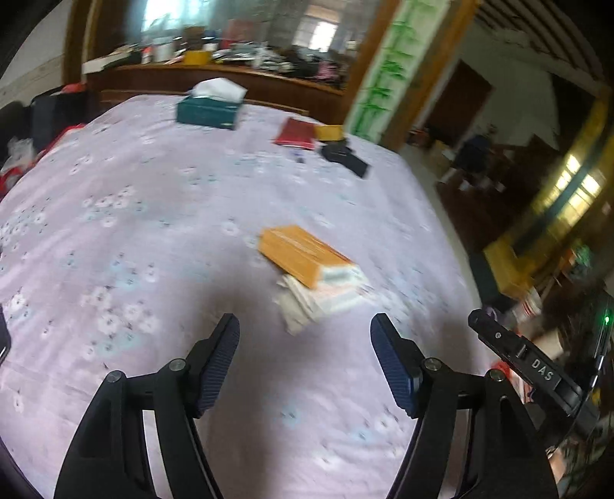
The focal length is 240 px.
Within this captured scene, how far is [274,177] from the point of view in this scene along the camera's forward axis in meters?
0.373

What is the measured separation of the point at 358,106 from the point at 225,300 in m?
0.972

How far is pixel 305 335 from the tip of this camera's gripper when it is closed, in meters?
0.104

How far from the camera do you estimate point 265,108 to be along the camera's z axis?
0.557m

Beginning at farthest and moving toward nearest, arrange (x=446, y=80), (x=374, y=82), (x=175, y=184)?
1. (x=446, y=80)
2. (x=374, y=82)
3. (x=175, y=184)

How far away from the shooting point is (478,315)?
0.556 feet

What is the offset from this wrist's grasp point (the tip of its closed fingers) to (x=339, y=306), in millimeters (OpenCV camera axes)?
(34, 15, 93)

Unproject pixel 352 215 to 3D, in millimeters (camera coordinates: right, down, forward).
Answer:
(76, -63, 372)

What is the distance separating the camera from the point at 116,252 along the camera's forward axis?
20.4 cm

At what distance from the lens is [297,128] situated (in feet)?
1.652

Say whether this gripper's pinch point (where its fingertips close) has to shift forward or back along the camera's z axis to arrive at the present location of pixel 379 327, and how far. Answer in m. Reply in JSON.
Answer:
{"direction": "back", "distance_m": 0.027}

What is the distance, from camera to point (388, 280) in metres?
0.304

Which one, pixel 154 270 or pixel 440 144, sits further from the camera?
pixel 440 144

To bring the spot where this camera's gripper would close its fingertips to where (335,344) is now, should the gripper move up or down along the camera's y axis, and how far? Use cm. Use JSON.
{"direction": "down", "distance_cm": 5.6}

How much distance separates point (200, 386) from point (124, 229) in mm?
256

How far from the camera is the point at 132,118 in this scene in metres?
0.381

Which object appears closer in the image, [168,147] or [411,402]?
[411,402]

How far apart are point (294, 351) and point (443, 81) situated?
15.961 ft

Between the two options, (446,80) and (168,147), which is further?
(446,80)

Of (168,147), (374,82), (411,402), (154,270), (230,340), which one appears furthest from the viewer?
(374,82)

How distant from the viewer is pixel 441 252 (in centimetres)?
39.1

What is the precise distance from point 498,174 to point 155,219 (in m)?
3.561

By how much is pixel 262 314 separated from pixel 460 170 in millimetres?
3278

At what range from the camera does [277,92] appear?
0.675 metres

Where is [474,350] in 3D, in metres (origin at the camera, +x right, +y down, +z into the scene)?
(0.253, 0.143, 0.265)

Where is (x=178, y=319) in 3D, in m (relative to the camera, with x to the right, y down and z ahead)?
(-0.119, 0.061, 0.193)

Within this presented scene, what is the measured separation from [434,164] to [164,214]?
365.0 centimetres
